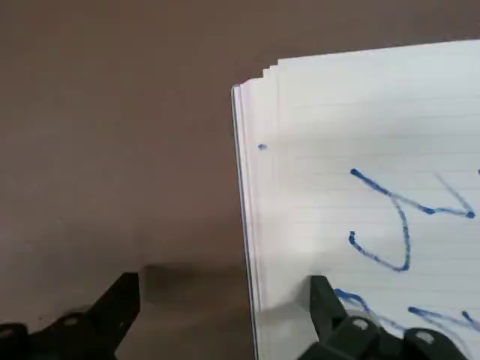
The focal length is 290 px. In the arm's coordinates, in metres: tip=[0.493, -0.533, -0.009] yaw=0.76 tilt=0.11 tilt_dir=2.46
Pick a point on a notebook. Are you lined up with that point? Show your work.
Notebook: at (358, 142)
Spot straight below the gripper: (225, 278)
Offset right in the image ~ 0.064 m
Offset up in the image ~ 0.070 m
Image right, in the arm's axes = (cos(yaw), sin(yaw)) = (cos(0.76), sin(0.76)) = (0.725, 0.689)
Image up, in the arm's axes = (-sin(yaw), cos(yaw)) = (-0.689, 0.725)
Move = offset right * image right + offset up * image up = 0.064 * (0.725, 0.689) + 0.070 * (-0.689, 0.725) = (-0.002, 0.095) m
Goal = tip + move = (0.493, -0.533) + (-0.002, 0.095) = (0.491, -0.438) m
Distance to move = sqrt((-0.002)**2 + 0.095**2) = 0.095 m
Lined up (within 0.02 m)? 0.095 >= 0.02, so no
